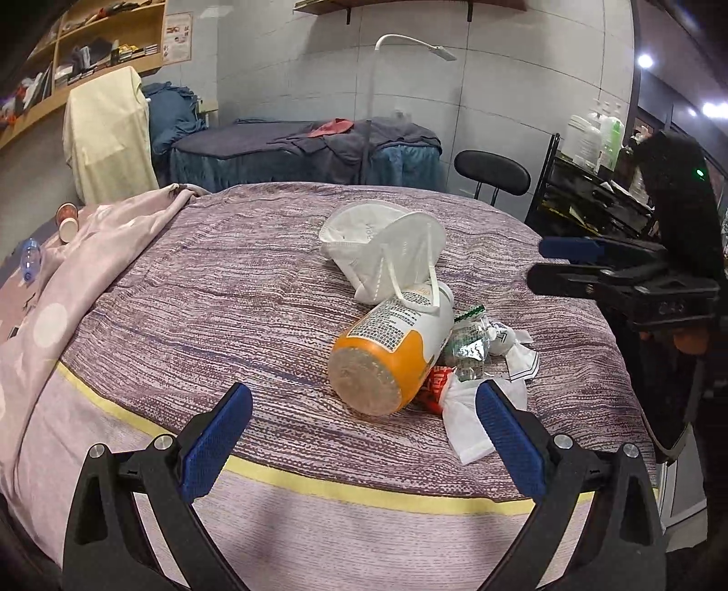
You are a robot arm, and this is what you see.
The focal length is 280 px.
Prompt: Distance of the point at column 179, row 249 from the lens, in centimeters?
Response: 34.2 centimeters

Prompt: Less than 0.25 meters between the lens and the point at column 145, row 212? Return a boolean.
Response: False

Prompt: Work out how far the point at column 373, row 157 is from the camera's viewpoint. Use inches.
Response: 29.3 inches

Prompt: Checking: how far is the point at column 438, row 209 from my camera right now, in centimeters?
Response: 37.9 centimeters

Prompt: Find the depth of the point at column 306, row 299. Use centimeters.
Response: 25.9 centimeters

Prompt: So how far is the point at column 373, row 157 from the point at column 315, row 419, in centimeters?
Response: 77.1 centimeters

